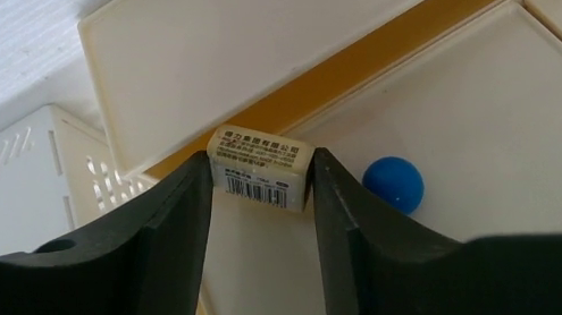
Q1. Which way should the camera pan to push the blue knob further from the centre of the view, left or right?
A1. Left.

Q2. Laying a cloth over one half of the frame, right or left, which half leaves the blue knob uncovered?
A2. Left.

